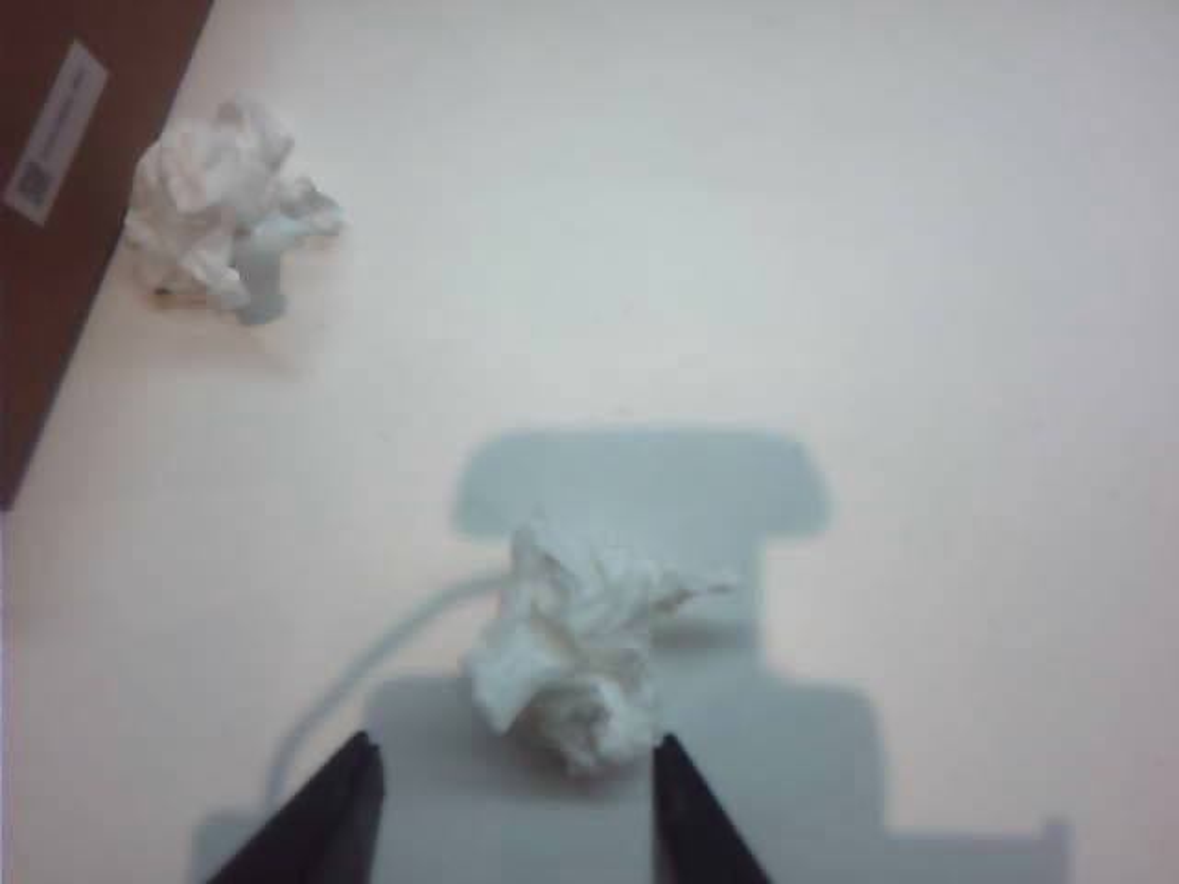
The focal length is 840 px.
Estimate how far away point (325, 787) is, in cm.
8.7
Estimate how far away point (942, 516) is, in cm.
19.0
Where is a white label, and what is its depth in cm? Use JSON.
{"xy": [56, 135], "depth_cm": 19.2}
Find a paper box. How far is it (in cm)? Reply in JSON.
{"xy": [74, 221], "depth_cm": 20.4}
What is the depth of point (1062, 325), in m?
0.197
